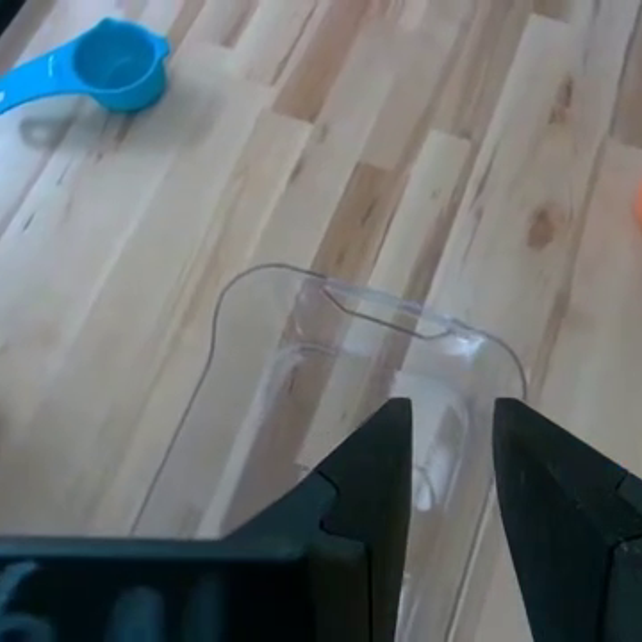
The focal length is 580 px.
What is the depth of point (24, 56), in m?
0.469
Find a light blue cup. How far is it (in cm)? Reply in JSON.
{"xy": [107, 65], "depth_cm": 44.7}
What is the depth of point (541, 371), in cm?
40.9
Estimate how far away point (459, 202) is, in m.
0.447
